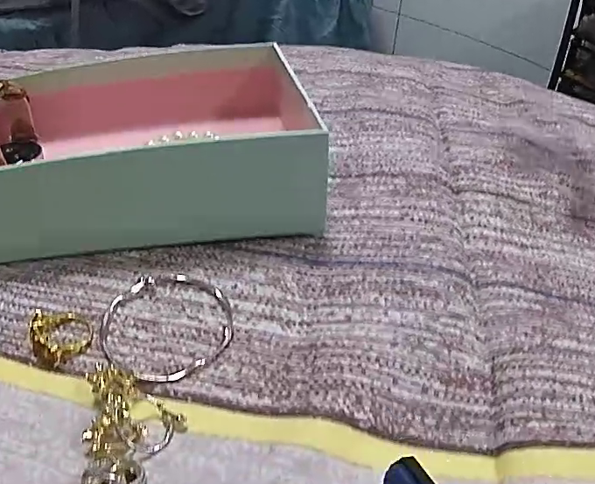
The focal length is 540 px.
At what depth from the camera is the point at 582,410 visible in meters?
0.160

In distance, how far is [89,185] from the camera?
0.682 feet

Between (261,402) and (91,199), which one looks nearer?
(261,402)

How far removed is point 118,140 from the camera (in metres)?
0.326

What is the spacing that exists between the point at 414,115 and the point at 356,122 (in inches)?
1.72

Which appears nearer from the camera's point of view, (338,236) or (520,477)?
(520,477)

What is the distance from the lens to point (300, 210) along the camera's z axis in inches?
9.17

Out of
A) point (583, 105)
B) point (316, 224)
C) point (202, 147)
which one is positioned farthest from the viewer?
point (583, 105)

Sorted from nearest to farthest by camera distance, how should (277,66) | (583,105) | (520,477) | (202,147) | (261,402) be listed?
(520,477) → (261,402) → (202,147) → (277,66) → (583,105)

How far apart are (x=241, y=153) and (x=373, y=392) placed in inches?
4.13

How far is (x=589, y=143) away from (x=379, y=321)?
0.900 feet

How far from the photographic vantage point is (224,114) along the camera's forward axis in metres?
0.346

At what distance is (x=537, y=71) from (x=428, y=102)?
1.009m

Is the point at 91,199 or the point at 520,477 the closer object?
the point at 520,477

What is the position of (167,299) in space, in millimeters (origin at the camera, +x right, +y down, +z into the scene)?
(-51, 23, 206)

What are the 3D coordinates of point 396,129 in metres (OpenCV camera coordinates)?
(0.064, -0.071, 0.332)

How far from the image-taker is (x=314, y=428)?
0.157m

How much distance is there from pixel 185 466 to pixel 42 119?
269 millimetres

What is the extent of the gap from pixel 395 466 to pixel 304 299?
10.7cm

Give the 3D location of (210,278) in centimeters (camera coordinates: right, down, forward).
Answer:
(-3.6, 1.5, 21.8)

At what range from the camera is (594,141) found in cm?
36.4

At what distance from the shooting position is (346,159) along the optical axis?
0.306 metres

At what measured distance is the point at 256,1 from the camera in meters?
0.869
